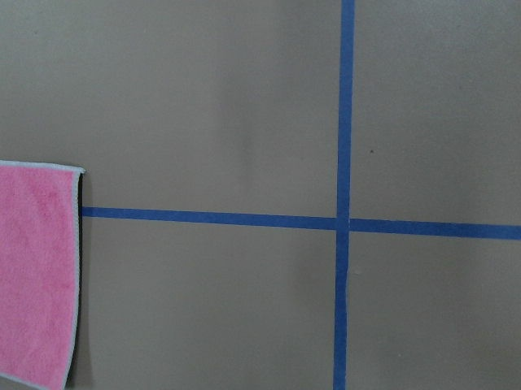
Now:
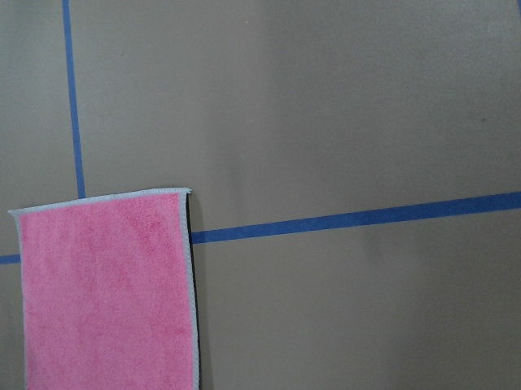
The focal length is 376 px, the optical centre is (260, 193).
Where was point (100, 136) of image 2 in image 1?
[11, 105]
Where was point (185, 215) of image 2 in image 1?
[76, 192]
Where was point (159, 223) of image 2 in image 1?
[56, 194]
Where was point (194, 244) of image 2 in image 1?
[84, 217]
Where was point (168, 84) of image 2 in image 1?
[74, 72]
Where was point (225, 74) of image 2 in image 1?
[122, 74]
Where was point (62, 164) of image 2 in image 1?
out of view
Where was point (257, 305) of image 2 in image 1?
[127, 273]
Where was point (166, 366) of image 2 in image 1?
[52, 312]
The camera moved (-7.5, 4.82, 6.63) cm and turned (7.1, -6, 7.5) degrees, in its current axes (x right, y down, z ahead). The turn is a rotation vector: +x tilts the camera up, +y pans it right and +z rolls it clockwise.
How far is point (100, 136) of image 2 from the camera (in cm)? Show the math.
Match in image 1: (11, 105)
Lens distortion: small
Without the rotation = (11, 105) rotated by (-7.1, 6, -7.5) degrees = (62, 185)
Shift in y = 185 - 136 = 49 px
Pixels from centre = 185 - 193 = -8 px
Depth = (focal length * move down - pixels from centre * move ahead) / shift = (376 * 4.82 - (-8) * 6.63) / 49 = (1812.32 - (-53.04)) / 49 = 1865.36 / 49 = 38.1 cm
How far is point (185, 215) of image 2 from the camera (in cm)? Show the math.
Match in image 1: (76, 192)
Lens distortion: small
Without the rotation = (76, 192) rotated by (-7.1, 6, -7.5) degrees = (125, 259)
Shift in x = 125 - 185 = -60 px
Pixels from centre = 125 - 260 = -135 px
Depth = (focal length * move right - pixels from centre * move ahead) / shift = (376 * (-7.5) - (-135) * 6.63) / (-60) = (-2820 - (-895.05)) / (-60) = -1924.95 / (-60) = 32.1 cm
